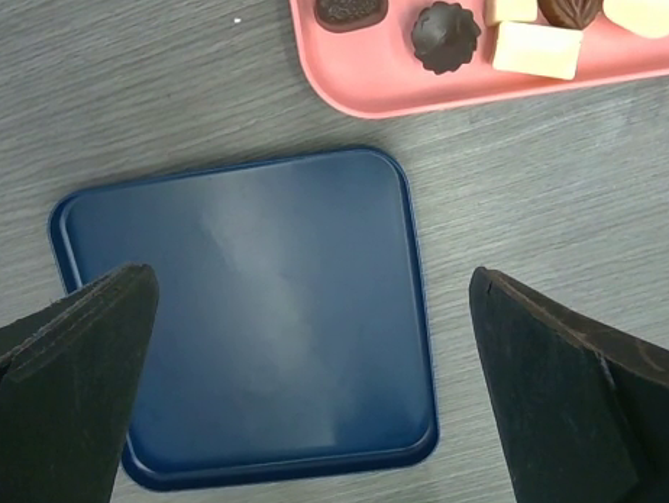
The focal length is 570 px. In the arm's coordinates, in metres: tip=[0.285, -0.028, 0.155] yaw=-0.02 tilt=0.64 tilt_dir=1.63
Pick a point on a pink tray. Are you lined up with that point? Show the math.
Pink tray: at (367, 71)
Where the gripper would land, going straight down: (330, 175)
Gap right in the image ≈ 0.017 m
Gap up in the image ≈ 0.051 m
Image right, in the arm's axes = (cos(yaw), sin(yaw)) = (cos(-0.02), sin(-0.02)) = (1.000, -0.020)
Image up, in the arm's axes = (-sin(yaw), cos(yaw)) = (0.020, 1.000)
Move = gap right · image right + gap up · image up = 0.017 · (1.000, -0.020) + 0.051 · (0.020, 1.000) = (0.018, 0.051) m
Target = tip + move = (0.285, -0.028) + (0.018, 0.051) = (0.303, 0.023) m
Length of the move = √(0.018² + 0.051²) = 0.054 m
Lined up (within 0.02 m)? 0.054 ≥ 0.02, so no
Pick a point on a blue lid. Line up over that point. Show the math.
Blue lid: at (288, 368)
Where the gripper would land, going straight down: (330, 175)
Gap right in the image ≈ -0.023 m
Gap up in the image ≈ -0.109 m
Image right, in the arm's axes = (cos(yaw), sin(yaw)) = (cos(-0.02), sin(-0.02)) = (1.000, -0.020)
Image up, in the arm's axes = (-sin(yaw), cos(yaw)) = (0.020, 1.000)
Move = gap right · image right + gap up · image up = -0.023 · (1.000, -0.020) + (-0.109) · (0.020, 1.000) = (-0.025, -0.109) m
Target = tip + move = (0.285, -0.028) + (-0.025, -0.109) = (0.260, -0.137) m
Length of the move = √((-0.025)² + (-0.109)²) = 0.112 m
Lined up before moving (within 0.02 m)? 0.112 ≥ 0.02, so no
